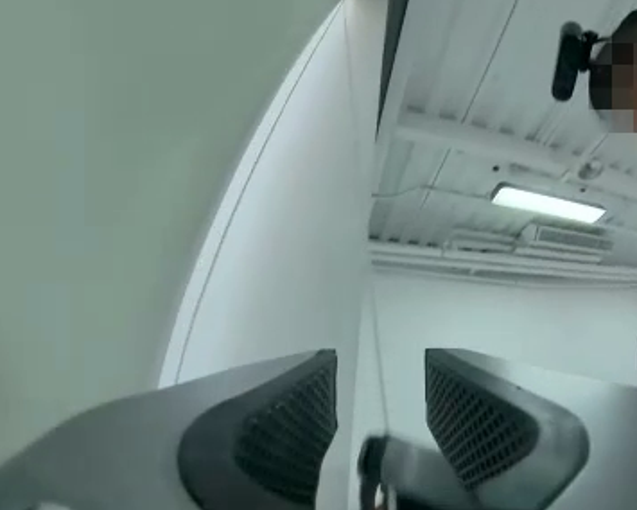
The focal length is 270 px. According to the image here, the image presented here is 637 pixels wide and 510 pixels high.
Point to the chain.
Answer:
(375, 307)

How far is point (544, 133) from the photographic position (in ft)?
4.495

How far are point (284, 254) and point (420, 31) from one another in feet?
4.360

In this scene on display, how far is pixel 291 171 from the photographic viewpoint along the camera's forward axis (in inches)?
12.76

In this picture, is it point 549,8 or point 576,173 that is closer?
point 549,8

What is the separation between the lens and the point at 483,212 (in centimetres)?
222.0

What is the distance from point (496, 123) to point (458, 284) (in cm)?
185.7

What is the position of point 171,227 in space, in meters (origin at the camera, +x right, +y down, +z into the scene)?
(-0.110, -0.018, 0.196)

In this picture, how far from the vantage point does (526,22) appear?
0.834 meters

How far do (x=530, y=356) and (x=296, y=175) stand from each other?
3.362m

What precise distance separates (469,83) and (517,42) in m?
0.378

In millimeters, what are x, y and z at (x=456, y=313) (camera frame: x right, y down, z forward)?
(1453, 663, 2653)

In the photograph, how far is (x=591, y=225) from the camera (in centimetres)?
193.9

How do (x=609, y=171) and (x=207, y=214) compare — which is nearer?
(x=207, y=214)

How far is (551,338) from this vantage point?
2.410 metres

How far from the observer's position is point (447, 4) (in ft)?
2.990

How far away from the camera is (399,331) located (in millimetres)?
2659

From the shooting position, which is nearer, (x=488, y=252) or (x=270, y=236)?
(x=270, y=236)
